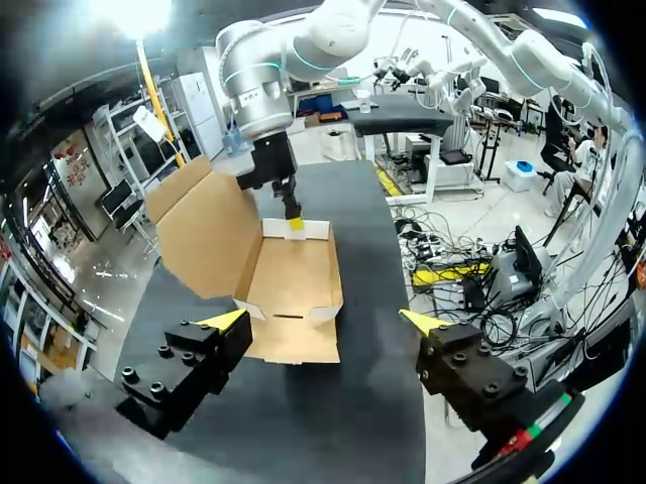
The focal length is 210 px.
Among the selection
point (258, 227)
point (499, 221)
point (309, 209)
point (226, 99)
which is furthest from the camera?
point (226, 99)

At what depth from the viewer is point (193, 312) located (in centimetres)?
38.2

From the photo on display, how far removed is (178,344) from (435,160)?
1.698m

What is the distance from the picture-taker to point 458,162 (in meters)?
1.489

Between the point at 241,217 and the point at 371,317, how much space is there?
0.906ft

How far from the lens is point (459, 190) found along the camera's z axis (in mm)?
1747

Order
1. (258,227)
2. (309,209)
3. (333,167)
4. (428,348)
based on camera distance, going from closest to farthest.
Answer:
(428,348)
(258,227)
(309,209)
(333,167)

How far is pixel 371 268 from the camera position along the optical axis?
0.396 m

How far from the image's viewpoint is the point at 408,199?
167.3cm

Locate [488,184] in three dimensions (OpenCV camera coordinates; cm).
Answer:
(176.6, -57.0, 176.2)

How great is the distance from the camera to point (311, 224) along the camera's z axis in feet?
1.401

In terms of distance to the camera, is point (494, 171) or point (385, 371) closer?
point (385, 371)

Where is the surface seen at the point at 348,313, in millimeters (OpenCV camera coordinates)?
(40, 128, 340)

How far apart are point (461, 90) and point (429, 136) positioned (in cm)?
67.6

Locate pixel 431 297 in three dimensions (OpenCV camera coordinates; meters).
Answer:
(0.587, 0.338, 1.037)

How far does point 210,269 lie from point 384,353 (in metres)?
0.277

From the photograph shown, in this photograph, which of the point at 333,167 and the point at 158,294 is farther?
the point at 333,167

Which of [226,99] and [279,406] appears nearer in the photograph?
[279,406]

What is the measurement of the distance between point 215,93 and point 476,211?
5056mm

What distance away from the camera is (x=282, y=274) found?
1.178 ft

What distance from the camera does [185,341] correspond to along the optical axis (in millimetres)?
60

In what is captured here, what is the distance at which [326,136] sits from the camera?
2.148 meters

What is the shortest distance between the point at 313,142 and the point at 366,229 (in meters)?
3.132
